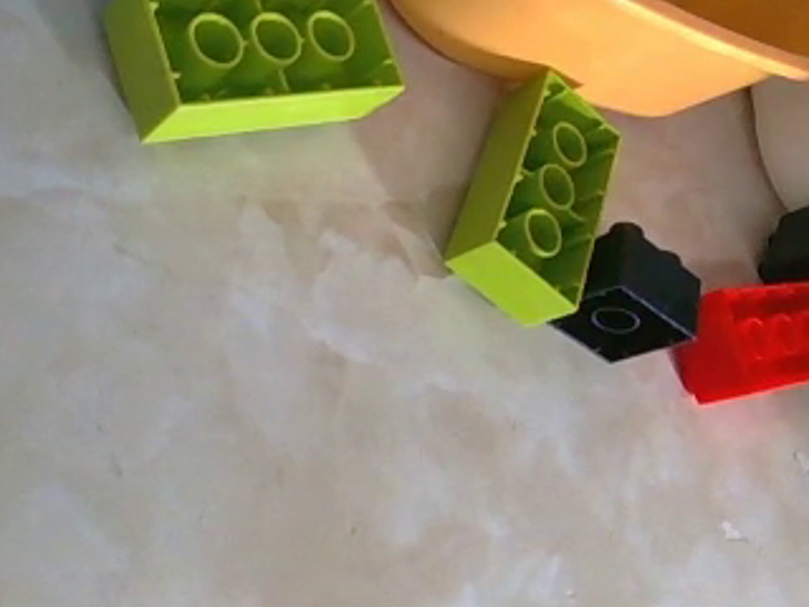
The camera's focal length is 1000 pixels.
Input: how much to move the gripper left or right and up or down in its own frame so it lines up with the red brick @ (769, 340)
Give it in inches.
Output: 4.5 in to the right; 3.8 in down.
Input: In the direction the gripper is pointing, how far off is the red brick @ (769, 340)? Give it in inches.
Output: 7.3 in.
